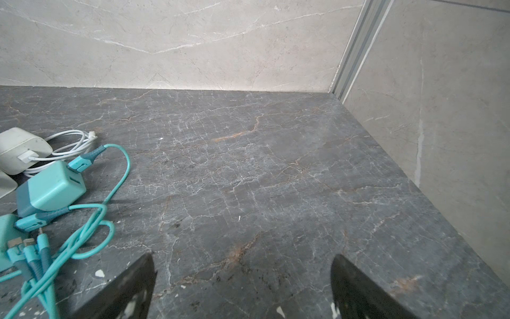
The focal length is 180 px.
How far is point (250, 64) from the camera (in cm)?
40.9
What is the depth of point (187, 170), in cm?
24.4
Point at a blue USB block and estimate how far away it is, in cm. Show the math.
Position in the image: (55, 187)
Opposite edges: (35, 174), (59, 209)
Apparent span = √((59 - 35)² + (209 - 174)²) = 42 px
Actual span ≈ 4.2 cm
Depth = focal length × actual span / apparent span = 180 × 4.2 / 42 = 18.0 cm
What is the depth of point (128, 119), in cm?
31.0
